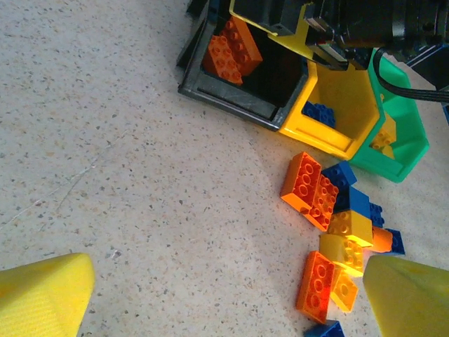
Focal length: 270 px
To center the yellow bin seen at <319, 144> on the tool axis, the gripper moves 11 cm right and 5 cm down.
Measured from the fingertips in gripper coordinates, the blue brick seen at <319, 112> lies 12 cm right, 3 cm down and 29 cm forward.
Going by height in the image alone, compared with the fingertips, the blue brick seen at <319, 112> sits higher.
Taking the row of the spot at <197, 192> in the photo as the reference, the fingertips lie below it.
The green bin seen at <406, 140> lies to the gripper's right.
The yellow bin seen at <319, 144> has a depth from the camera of 33 cm.
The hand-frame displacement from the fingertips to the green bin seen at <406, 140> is 27 cm right, 8 cm down and 32 cm forward.
